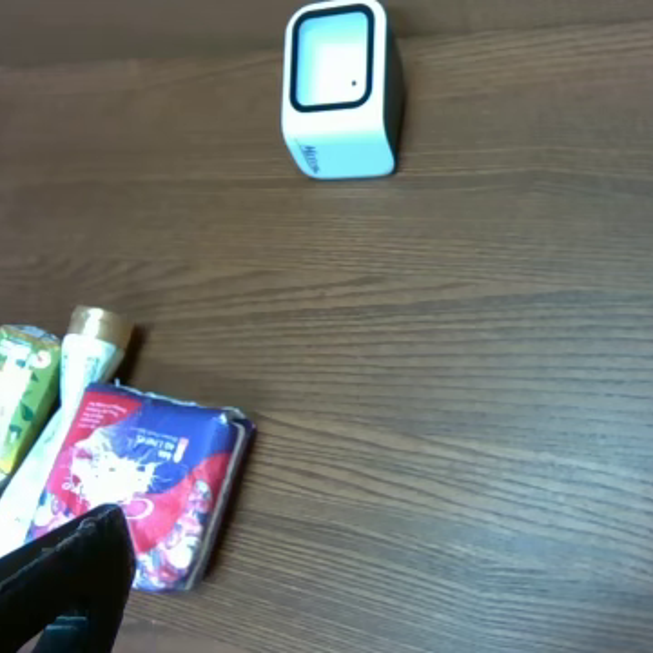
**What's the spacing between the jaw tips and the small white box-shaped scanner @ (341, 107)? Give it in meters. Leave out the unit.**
0.426

